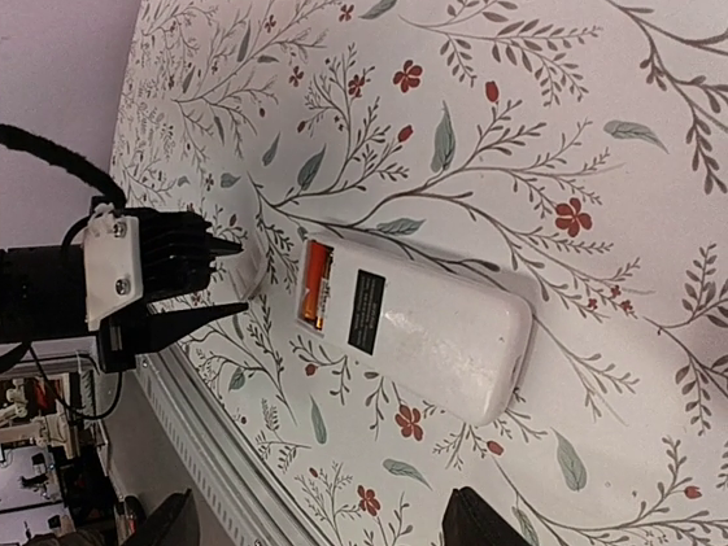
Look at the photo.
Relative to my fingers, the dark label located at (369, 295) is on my right.
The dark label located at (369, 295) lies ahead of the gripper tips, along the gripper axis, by 4.6 inches.
